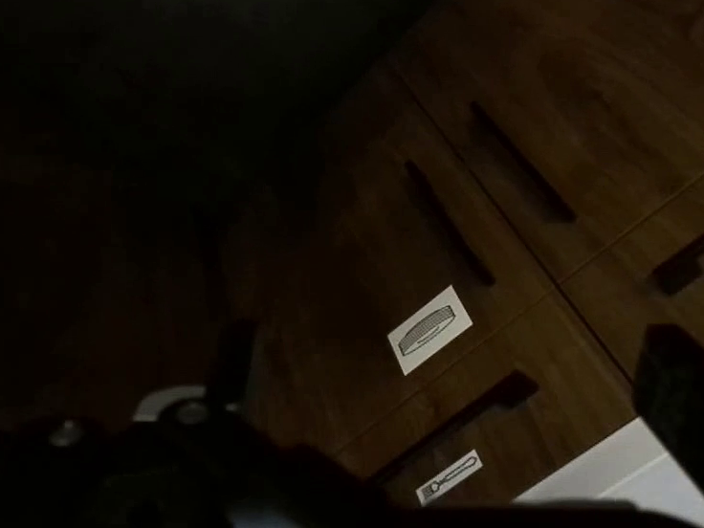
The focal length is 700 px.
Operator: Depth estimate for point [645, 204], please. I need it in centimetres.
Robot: 67.4 centimetres.
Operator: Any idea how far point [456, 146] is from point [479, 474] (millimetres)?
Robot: 426 millimetres.
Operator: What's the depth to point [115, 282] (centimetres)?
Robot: 86.2 centimetres.
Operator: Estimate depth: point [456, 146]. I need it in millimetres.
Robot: 899 millimetres.
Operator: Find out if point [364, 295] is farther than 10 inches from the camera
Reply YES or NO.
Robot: YES.
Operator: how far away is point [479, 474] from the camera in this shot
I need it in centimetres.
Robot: 64.4 centimetres.
